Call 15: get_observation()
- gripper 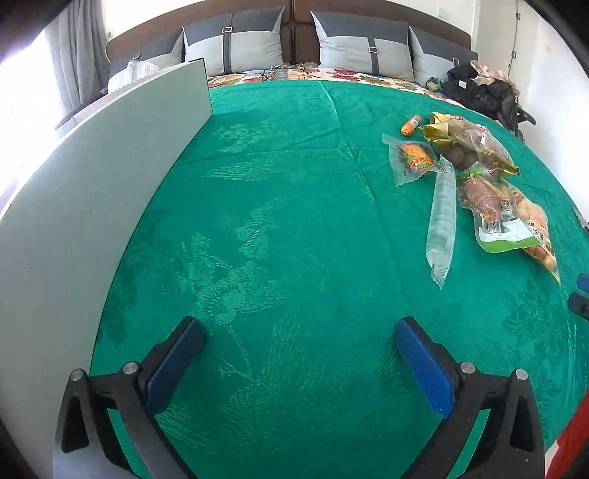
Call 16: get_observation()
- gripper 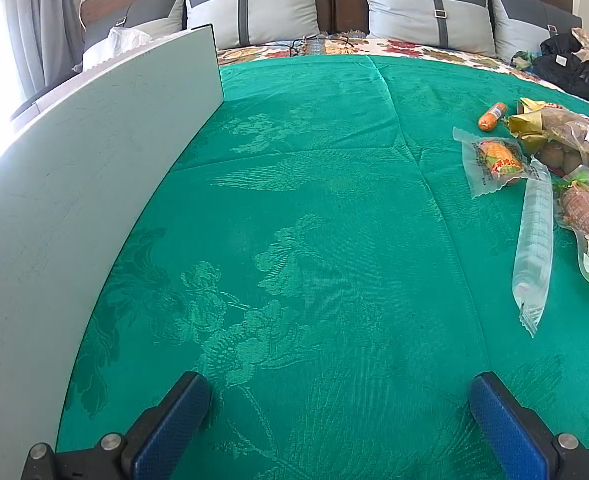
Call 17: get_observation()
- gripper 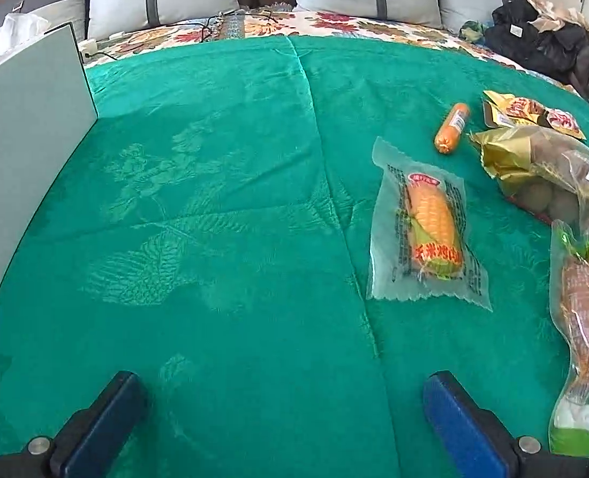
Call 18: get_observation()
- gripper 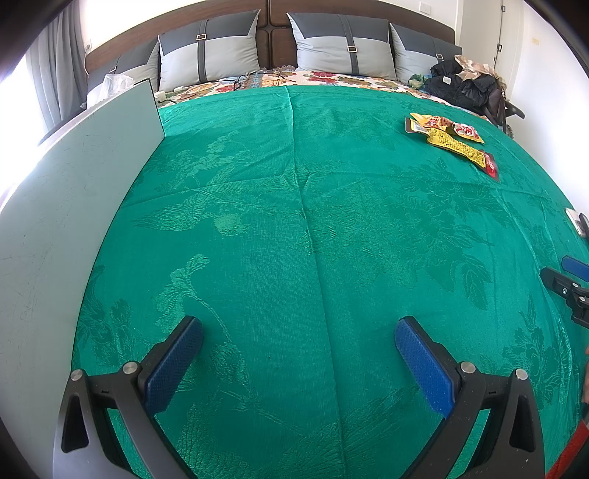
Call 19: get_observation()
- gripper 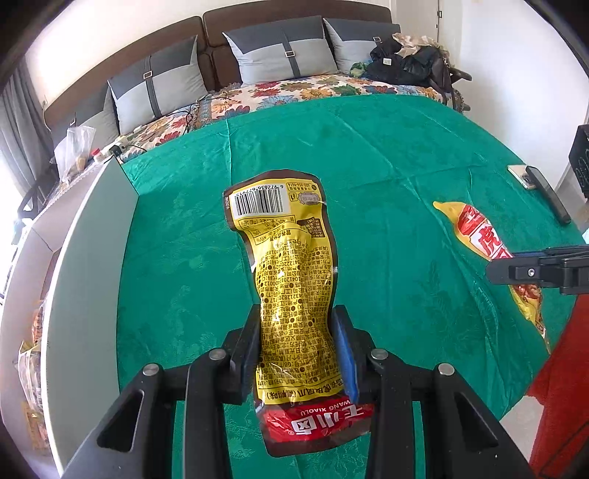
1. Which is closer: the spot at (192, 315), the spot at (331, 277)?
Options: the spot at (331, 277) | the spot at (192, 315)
the spot at (331, 277)
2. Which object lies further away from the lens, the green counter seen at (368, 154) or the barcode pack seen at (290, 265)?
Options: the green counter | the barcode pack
the green counter
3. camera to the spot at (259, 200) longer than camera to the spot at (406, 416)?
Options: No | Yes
Yes
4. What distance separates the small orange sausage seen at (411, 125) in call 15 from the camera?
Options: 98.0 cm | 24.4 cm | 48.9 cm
24.4 cm
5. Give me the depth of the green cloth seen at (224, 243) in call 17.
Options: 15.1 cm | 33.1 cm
15.1 cm
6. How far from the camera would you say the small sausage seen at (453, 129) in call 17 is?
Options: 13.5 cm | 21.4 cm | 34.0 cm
21.4 cm
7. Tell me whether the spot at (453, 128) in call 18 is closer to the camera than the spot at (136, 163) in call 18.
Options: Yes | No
No
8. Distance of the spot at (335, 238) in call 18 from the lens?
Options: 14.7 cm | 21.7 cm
14.7 cm
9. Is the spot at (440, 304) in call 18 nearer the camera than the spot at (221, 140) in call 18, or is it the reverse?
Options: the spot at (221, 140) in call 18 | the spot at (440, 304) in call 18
the spot at (440, 304) in call 18
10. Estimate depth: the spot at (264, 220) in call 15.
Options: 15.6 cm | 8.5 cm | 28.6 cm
15.6 cm
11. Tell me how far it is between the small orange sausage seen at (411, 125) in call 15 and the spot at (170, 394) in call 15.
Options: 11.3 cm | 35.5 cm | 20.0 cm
35.5 cm
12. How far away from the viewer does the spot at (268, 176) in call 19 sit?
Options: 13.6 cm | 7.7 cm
13.6 cm
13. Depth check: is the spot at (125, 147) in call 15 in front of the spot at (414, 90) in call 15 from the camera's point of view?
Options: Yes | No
Yes
